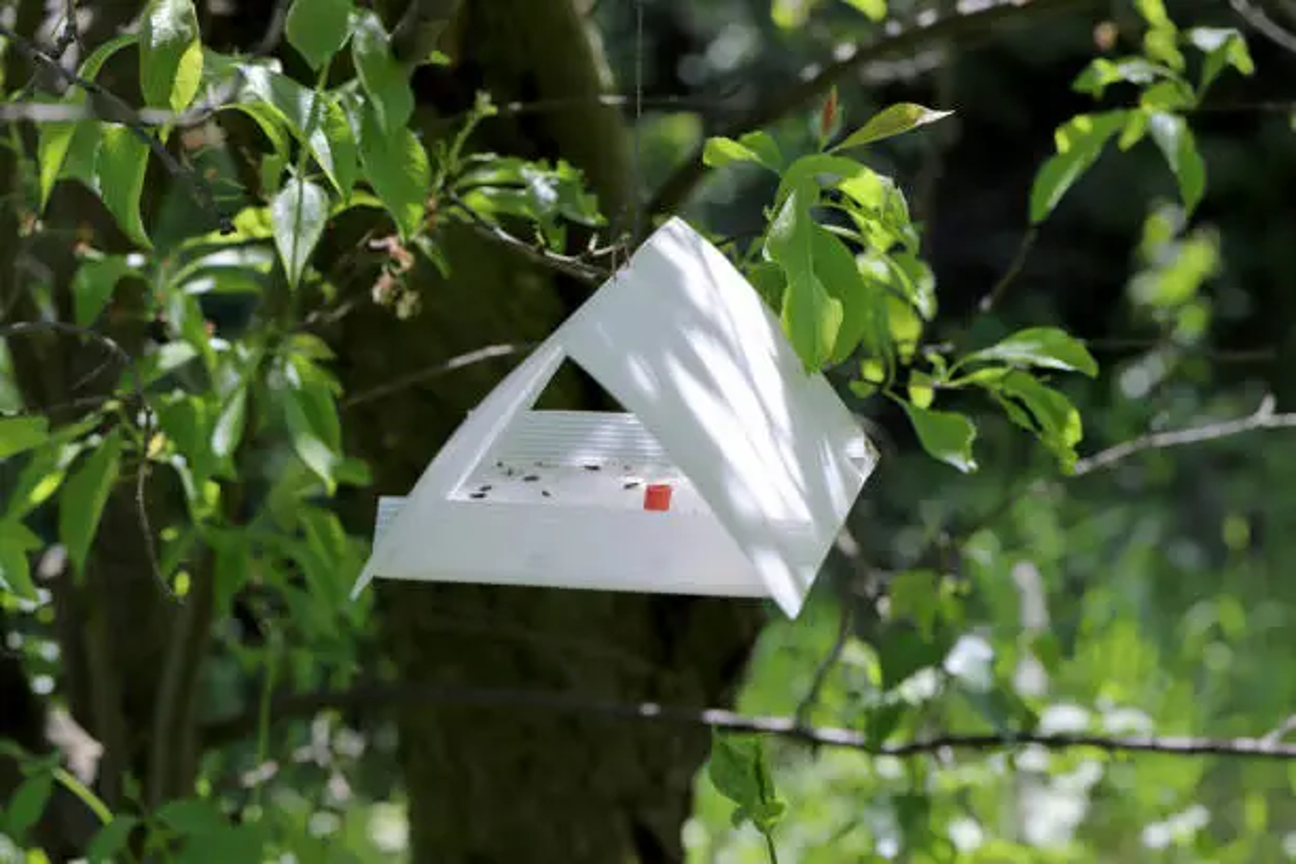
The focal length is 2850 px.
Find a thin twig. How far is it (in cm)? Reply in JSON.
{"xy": [437, 371], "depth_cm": 173.5}
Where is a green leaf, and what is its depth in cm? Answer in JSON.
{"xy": [803, 282], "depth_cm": 127.7}
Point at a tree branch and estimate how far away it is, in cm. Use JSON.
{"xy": [528, 248], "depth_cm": 147.4}
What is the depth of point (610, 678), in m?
1.99
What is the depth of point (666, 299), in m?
1.36
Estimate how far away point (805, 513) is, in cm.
131.0
